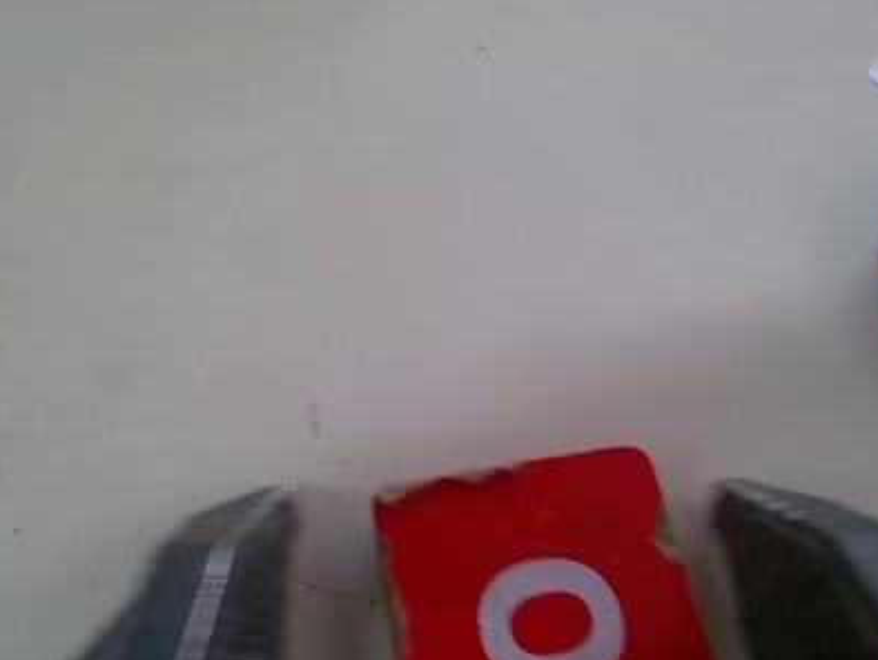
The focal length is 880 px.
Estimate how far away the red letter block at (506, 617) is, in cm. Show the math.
Actual size ≈ 3.2 cm
Endpoints: (396, 638), (688, 585)
Apparent size = √((688 − 396)² + (638 − 585)²) = 297 px
Distance = focal length × actual size ÷ apparent size = 880 × 3.2 ÷ 297 = 9.5 cm
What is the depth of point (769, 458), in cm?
11.2
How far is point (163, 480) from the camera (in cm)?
10.9
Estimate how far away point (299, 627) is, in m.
0.103
